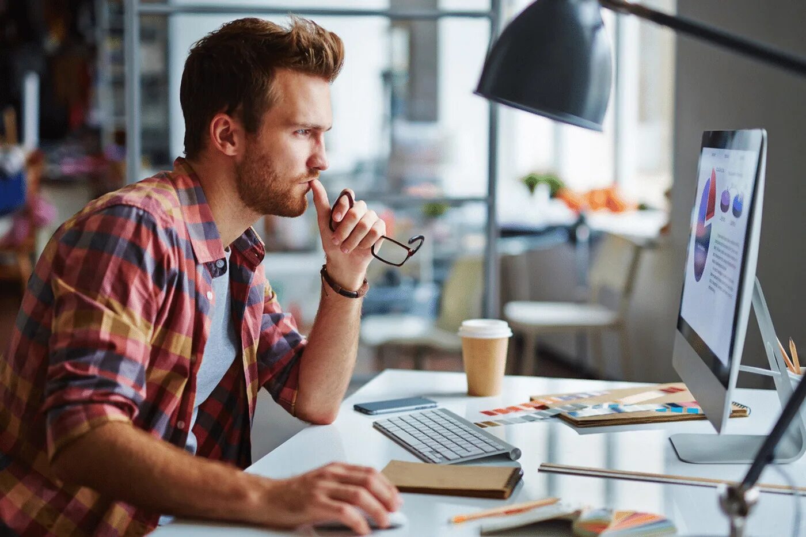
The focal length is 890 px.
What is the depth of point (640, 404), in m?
1.521
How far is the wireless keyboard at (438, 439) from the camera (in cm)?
133.0
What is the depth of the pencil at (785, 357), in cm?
139.6
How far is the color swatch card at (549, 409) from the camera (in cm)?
151.9
